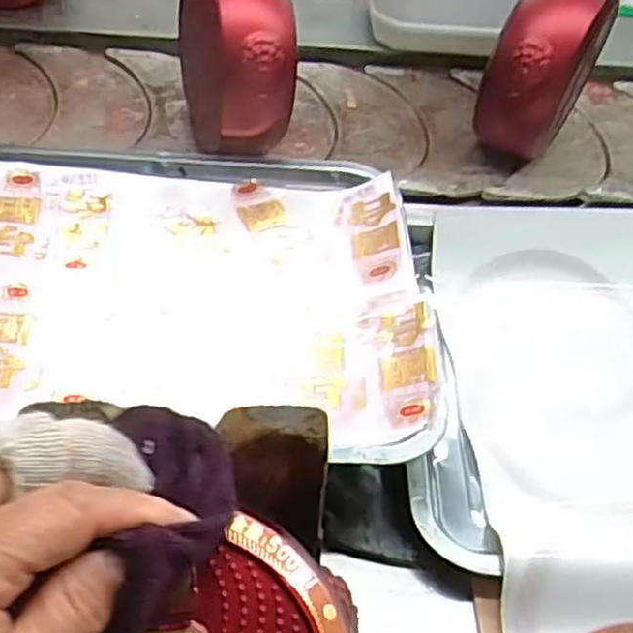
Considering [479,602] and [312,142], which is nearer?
[479,602]

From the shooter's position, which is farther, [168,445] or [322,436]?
[322,436]

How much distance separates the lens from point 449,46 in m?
0.682

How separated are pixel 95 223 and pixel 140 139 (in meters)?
0.141

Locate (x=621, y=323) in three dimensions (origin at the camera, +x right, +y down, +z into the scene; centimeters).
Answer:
(21.4, 0.6, 54.8)

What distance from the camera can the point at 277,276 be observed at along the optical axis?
0.485m

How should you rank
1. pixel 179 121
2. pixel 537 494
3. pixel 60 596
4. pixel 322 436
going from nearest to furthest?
1. pixel 60 596
2. pixel 322 436
3. pixel 537 494
4. pixel 179 121

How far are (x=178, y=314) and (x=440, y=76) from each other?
39.5cm

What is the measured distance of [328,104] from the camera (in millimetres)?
670

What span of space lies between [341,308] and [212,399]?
0.100 meters

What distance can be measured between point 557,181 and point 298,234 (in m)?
0.234

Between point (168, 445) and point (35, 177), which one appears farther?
point (35, 177)

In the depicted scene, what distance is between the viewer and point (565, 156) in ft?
2.160

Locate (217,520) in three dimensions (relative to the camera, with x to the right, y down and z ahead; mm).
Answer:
(-33, 69, 251)

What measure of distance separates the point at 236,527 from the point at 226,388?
0.163 metres

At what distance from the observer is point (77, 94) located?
2.107ft

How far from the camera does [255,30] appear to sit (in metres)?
0.506

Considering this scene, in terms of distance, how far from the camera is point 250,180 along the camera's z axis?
543 mm

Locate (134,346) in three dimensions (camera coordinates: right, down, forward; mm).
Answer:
(-105, 18, 433)

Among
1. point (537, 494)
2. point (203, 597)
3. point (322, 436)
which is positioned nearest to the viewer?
point (203, 597)

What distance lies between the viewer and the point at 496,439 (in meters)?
0.468

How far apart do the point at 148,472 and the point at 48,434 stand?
1.52 inches

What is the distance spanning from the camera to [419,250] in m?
0.565
